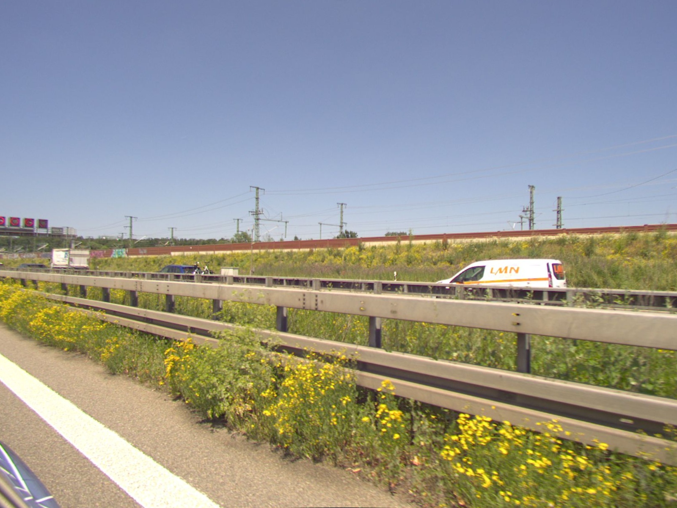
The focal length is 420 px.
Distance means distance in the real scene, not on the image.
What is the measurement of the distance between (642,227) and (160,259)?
230ft

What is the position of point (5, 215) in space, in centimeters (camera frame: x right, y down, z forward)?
(-5324, -603, 6818)

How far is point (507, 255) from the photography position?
100 ft

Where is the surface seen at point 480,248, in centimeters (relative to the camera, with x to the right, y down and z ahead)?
(1118, -40, 3294)

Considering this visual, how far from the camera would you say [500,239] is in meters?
34.4

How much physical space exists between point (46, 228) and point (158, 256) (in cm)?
1799

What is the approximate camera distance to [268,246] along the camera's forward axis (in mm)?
56151

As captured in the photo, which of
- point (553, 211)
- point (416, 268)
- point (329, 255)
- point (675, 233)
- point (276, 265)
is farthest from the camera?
point (553, 211)

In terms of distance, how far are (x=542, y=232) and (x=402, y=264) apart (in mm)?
11178

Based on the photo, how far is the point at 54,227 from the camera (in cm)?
7316

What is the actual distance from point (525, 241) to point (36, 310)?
103 feet

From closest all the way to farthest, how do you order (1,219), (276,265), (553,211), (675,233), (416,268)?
1. (675,233)
2. (416,268)
3. (276,265)
4. (553,211)
5. (1,219)

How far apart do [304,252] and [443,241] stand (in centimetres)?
1875

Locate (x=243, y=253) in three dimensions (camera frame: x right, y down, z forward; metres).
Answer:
(-13.48, -0.09, 60.07)

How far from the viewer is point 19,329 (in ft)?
28.0

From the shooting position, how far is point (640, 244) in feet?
83.9

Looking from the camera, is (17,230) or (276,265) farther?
(17,230)

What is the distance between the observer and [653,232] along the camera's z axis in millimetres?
27486

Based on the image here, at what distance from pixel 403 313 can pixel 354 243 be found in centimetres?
3209

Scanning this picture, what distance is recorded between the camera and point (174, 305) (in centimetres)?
842

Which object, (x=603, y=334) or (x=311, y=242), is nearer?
(x=603, y=334)

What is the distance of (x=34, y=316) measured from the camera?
842 cm

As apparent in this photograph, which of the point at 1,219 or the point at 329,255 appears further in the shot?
the point at 1,219
